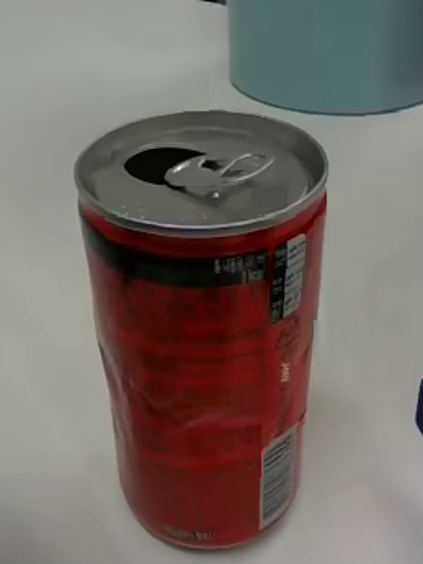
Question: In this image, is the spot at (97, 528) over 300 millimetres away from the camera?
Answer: Nope

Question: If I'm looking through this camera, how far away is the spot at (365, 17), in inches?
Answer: 14.2 inches

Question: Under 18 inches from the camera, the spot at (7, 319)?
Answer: Yep

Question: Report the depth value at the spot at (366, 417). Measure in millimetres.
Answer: 211 millimetres

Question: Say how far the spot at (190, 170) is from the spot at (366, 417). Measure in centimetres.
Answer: 11.5 centimetres

